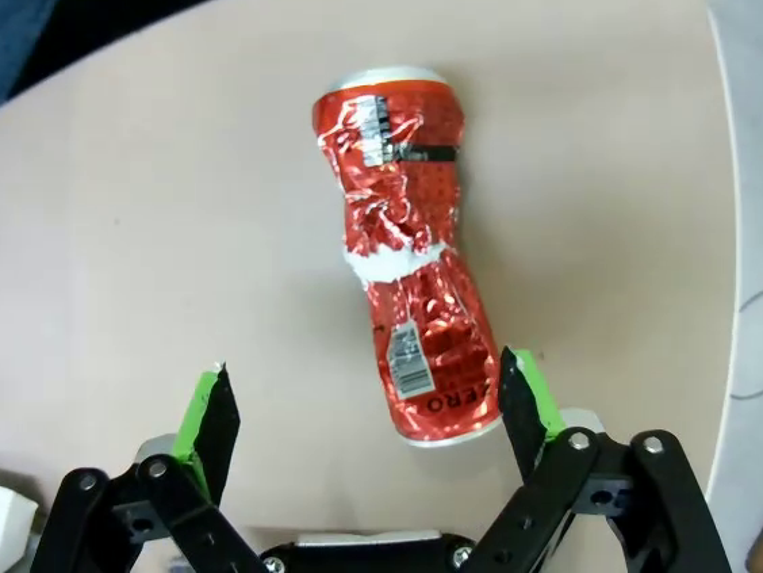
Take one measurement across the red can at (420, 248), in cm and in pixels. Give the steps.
True size ≈ 12.2 cm
Endpoints: (376, 69), (467, 438)
Apparent size = √((467 − 376)² + (438 − 69)²) = 380 px
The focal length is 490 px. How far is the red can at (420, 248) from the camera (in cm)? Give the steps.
Depth = focal length × true size ÷ apparent size = 490 × 12.2 ÷ 380 = 15.7 cm
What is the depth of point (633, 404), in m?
0.178
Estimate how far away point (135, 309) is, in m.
0.246
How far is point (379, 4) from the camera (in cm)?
18.3
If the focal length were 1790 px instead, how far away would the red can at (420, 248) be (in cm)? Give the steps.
Depth = focal length × true size ÷ apparent size = 1790 × 12.2 ÷ 380 = 57.5 cm
